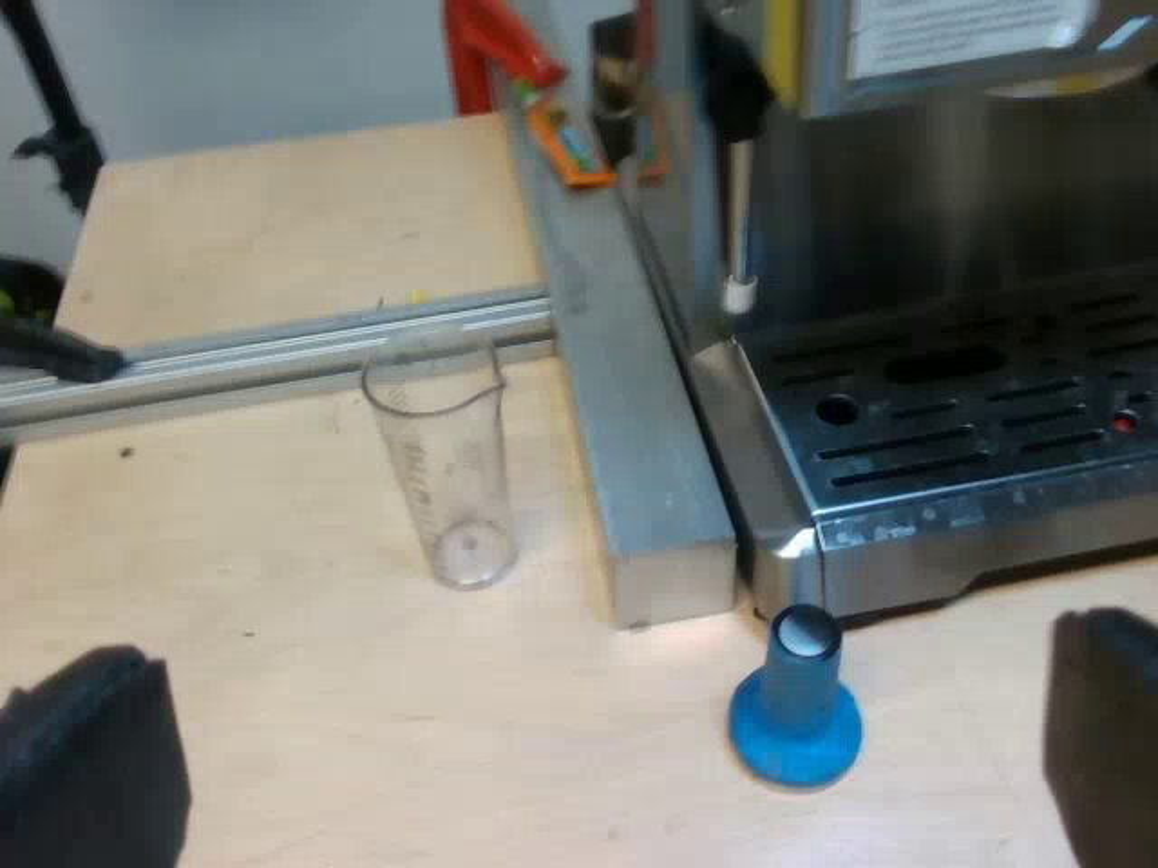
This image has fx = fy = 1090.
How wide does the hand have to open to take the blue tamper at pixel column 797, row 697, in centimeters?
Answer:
Around 4.4 centimeters, I'd say.
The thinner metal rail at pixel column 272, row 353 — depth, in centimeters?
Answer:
Looks like 56.7 centimeters.
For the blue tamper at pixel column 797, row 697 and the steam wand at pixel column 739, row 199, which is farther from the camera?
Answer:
The steam wand is further away.
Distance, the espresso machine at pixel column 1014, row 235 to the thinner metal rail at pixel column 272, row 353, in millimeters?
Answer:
Around 365 millimeters.
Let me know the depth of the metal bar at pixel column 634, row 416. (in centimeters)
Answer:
Roughly 48.1 centimeters.
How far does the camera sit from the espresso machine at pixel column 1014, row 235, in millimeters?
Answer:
Around 501 millimeters.
